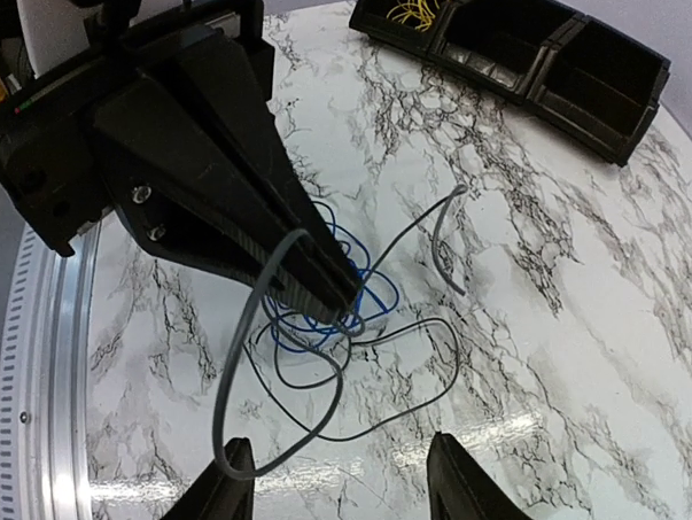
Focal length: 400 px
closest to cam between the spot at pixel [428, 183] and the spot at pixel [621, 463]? spot at pixel [621, 463]
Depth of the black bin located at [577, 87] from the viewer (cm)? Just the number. 40
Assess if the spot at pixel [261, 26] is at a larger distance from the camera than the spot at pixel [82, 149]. Yep.
